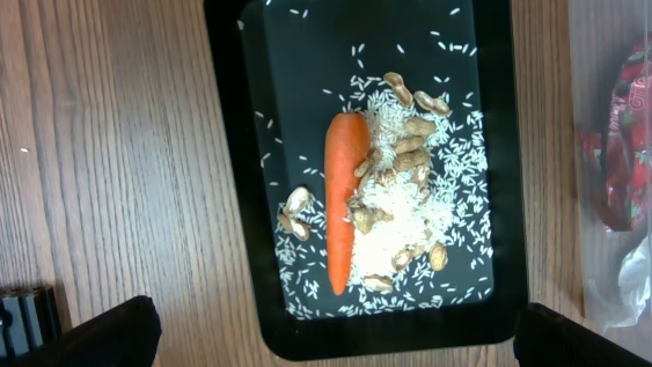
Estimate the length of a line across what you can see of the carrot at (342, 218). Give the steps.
Real size ≈ 13.7 cm
Edge pixels: (339, 294), (348, 114)
Size in the image = √((348 − 339)² + (294 − 114)²) = 180 px
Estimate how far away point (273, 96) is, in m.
0.279
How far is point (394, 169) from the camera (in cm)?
26.3
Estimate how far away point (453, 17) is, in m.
0.263
